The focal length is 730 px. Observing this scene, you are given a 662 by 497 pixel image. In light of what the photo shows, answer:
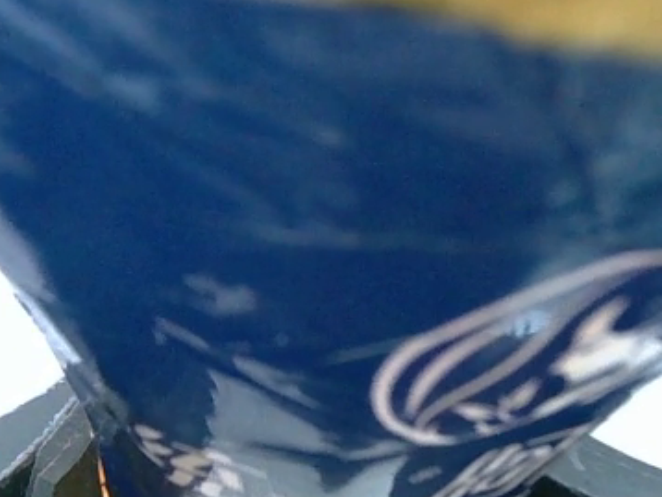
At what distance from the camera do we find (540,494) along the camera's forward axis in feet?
0.252

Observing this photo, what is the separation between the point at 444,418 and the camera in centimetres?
6.1

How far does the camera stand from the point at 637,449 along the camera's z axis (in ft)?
1.255

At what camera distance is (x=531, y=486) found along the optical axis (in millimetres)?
79

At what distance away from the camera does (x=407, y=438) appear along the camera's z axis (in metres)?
0.063

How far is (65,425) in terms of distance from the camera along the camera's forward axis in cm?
9.6
